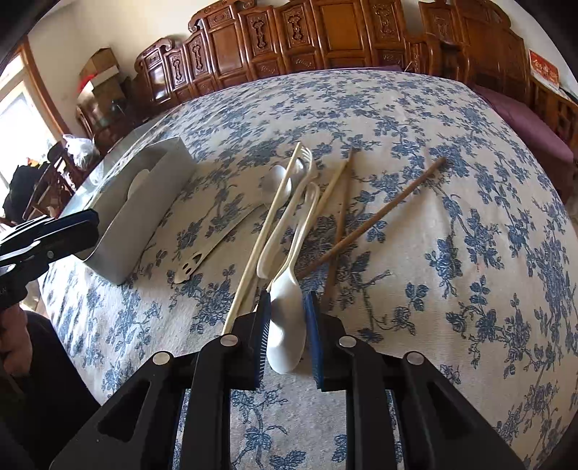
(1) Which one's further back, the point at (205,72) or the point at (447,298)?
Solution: Seen from the camera, of the point at (205,72) and the point at (447,298) the further one is the point at (205,72).
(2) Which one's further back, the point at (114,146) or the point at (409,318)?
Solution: Seen from the camera, of the point at (114,146) and the point at (409,318) the further one is the point at (114,146).
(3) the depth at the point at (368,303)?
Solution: Along the camera's viewing axis, the point at (368,303) is 13.2 centimetres out.
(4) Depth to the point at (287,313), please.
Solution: In camera coordinates, the point at (287,313) has a depth of 11.6 centimetres.
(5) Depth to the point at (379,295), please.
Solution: The point at (379,295) sits 13.3 centimetres from the camera.
